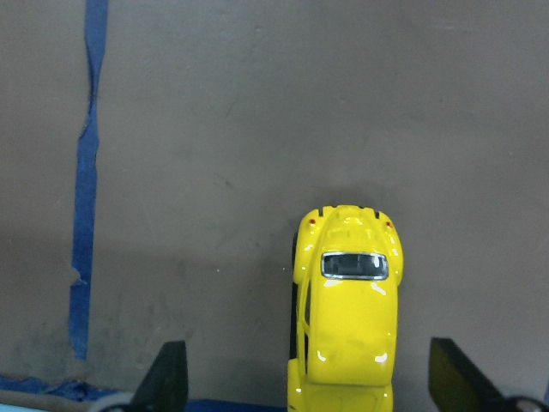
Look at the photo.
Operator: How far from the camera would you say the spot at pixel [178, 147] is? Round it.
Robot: 18 cm
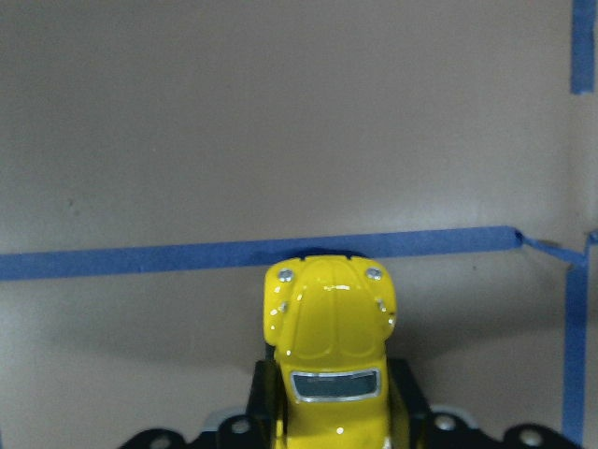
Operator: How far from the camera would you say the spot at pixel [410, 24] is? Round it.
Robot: 17 cm
